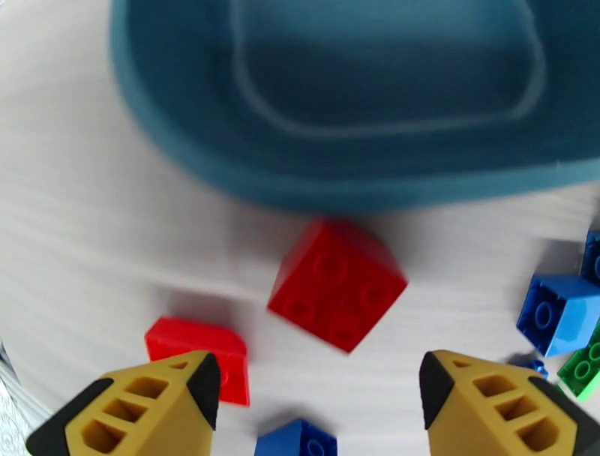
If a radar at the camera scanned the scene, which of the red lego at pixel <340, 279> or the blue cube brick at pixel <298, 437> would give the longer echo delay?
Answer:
The blue cube brick.
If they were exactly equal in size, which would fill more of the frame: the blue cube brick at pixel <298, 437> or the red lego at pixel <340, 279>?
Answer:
The red lego.
